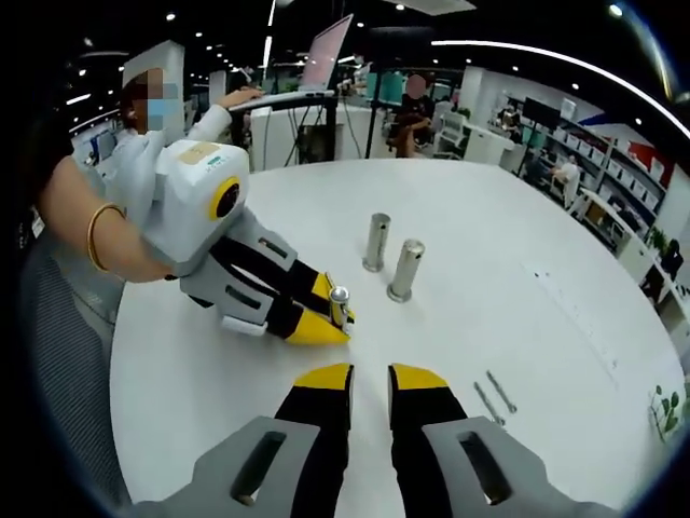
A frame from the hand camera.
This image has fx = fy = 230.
> please estimate depth for the held pin near (340, 305)
Reply in plain English.
I'd say 0.151 meters.
> Check: the spot at pixel (237, 328) nearer than 0.2 meters to camera?
yes
> how far away is the spot at pixel (406, 272) from the camera in this shot
Reply in plain English.
0.208 meters, roughly.
> Now find how far the held pin near (340, 305) is from the spot at pixel (491, 151). Reply in plain English.
My estimate is 3.448 meters.
> What's the distance from my viewpoint to the spot at pixel (491, 151)? Reply in plain English.
About 2.563 meters from the camera.
> nearer the camera? the spot at pixel (331, 84) or the spot at pixel (439, 239)
Reply in plain English.
That's the spot at pixel (439, 239).
> distance from the spot at pixel (193, 153) to the spot at pixel (438, 351)? Reply in plain English.
Close to 0.236 meters.
